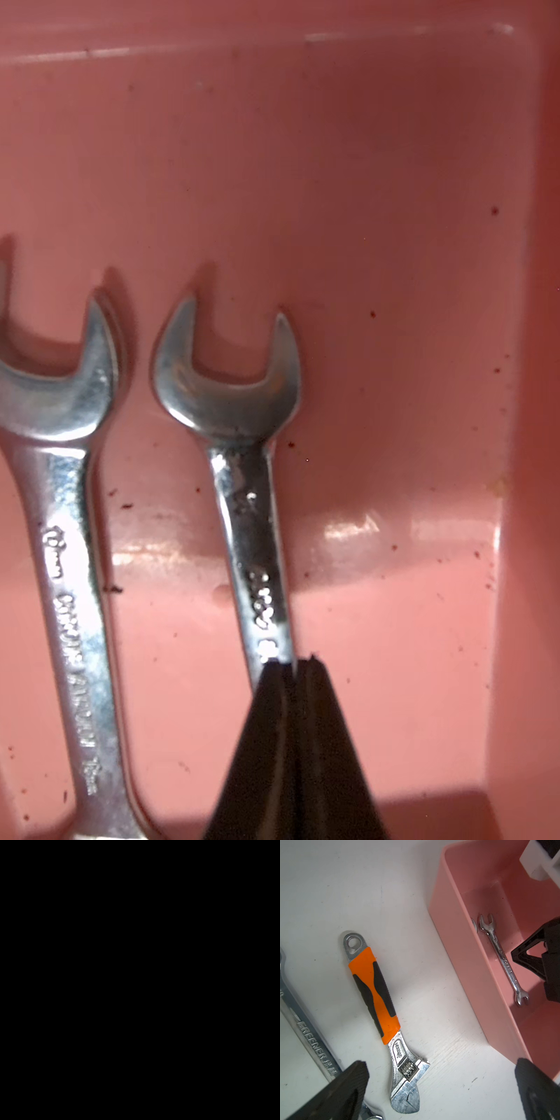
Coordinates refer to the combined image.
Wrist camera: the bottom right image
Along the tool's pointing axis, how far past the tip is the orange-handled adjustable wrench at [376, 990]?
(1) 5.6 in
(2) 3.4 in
2

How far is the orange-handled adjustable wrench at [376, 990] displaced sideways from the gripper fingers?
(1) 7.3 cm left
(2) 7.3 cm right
1

